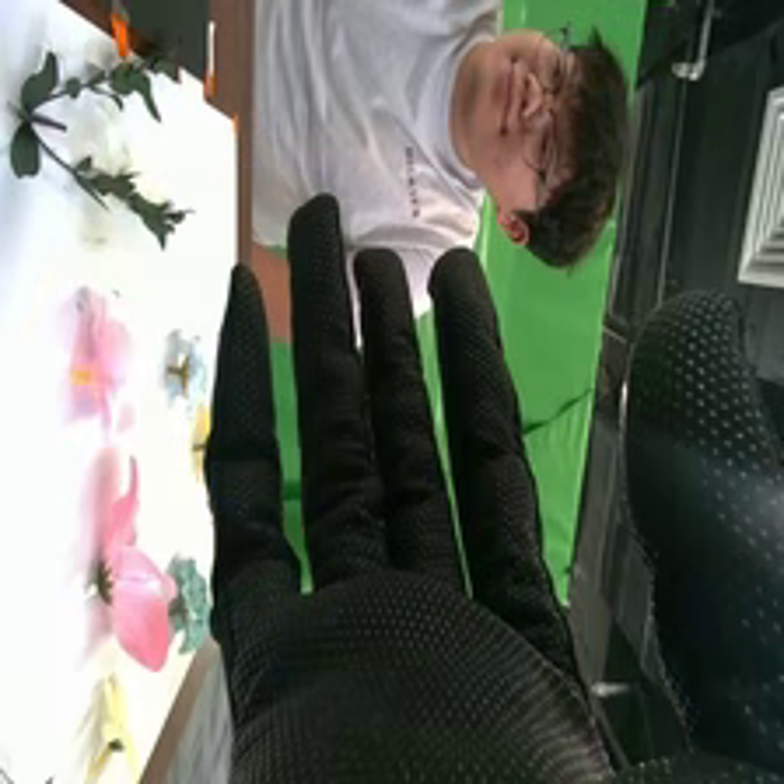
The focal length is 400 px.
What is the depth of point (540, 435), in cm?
158.7
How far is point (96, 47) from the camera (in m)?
0.219
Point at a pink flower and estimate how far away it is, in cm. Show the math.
Location: (138, 593)
Opposite edges: (99, 579), (152, 562)
Size in pixels = sqrt((152 - 99)**2 + (579 - 562)**2) = 56 px
True size ~ 3.3 cm
Depth = focal length * true size / size in pixels = 400 * 3.3 / 56 = 23.6 cm
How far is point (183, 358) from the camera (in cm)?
32.2
